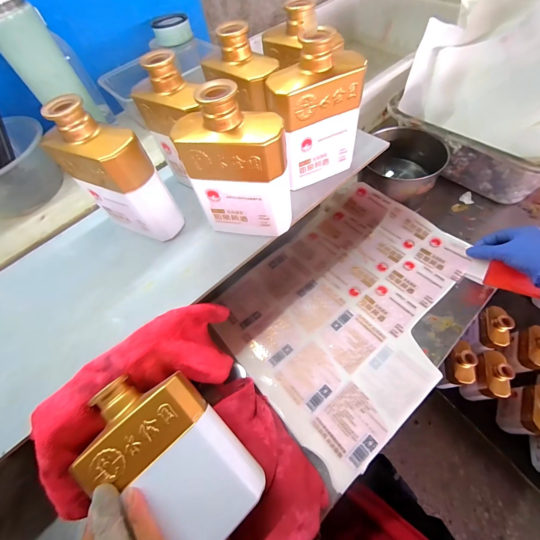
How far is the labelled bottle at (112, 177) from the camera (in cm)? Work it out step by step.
Edges: (49, 101), (179, 231)
True size ~ 21.4 cm
Apparent size = sqrt((179 - 49)**2 + (231 - 101)**2) = 184 px
Focal length ~ 270 px
Distance from the camera = focal length * true size / apparent size = 270 * 21.4 / 184 = 31.4 cm
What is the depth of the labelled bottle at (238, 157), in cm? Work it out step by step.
Edges: (231, 80), (231, 233)
True size ~ 16.8 cm
Apparent size = 233 - 80 = 153 px
Distance from the camera = focal length * true size / apparent size = 270 * 16.8 / 153 = 29.6 cm
